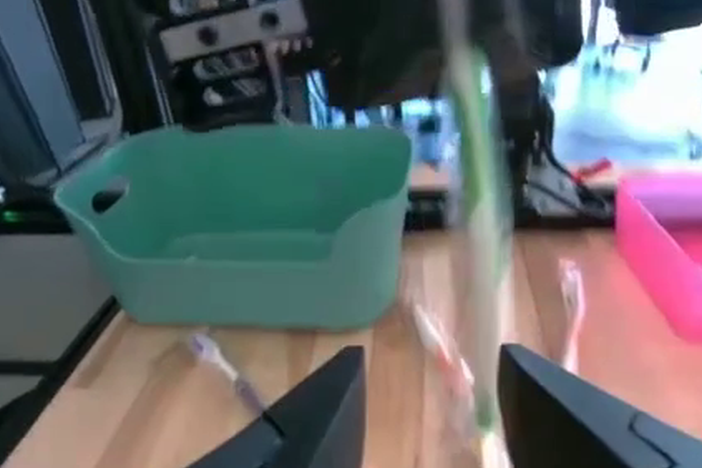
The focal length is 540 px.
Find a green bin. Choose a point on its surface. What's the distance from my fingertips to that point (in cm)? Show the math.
Where the fingertips would meet: at (444, 373), depth: about 10.9 cm
Green bin: at (246, 238), depth: about 57.0 cm
Forward = object depth - fingertip depth = 57.0 - 10.9 = 46.1 cm
Right of the fingertips: about -16.4 cm
Down from the fingertips: about -6.4 cm
Straight-line distance = sqrt(forward^2 + right^2 + down^2) = sqrt(46.1^2 + (-16.4)^2 + (-6.4)^2) = 49.3 cm
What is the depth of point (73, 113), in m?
3.179
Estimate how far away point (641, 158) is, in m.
2.813
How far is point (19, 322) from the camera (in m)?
1.894
